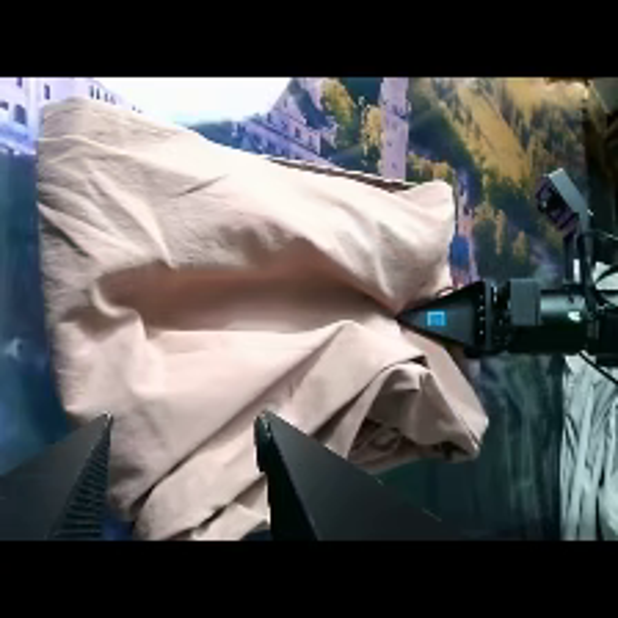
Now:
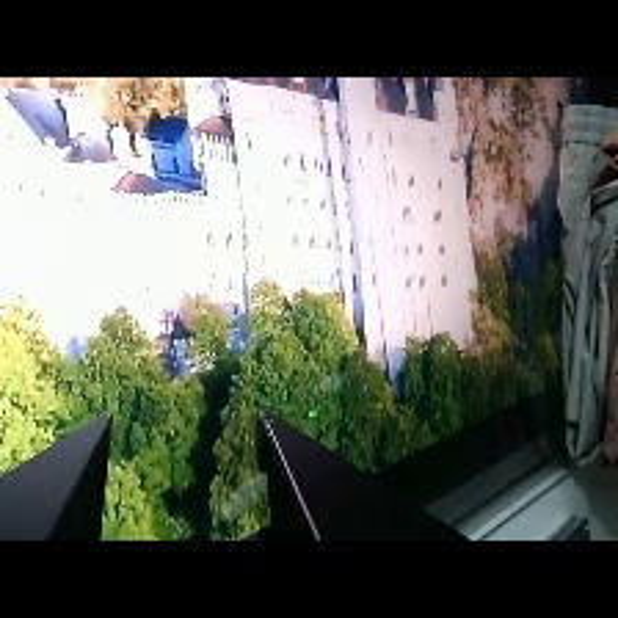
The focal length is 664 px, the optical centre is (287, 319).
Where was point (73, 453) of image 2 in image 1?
on the gripper
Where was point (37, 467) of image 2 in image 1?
on the gripper
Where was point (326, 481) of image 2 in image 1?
on the gripper
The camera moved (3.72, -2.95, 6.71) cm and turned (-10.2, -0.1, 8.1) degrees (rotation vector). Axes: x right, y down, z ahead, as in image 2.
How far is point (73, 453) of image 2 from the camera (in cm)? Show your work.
In image 1: it moves with the camera, so can't triangulate
Depth ≈ 13.1 cm
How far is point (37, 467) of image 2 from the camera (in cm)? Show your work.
In image 1: it moves with the camera, so can't triangulate
Depth ≈ 12.3 cm
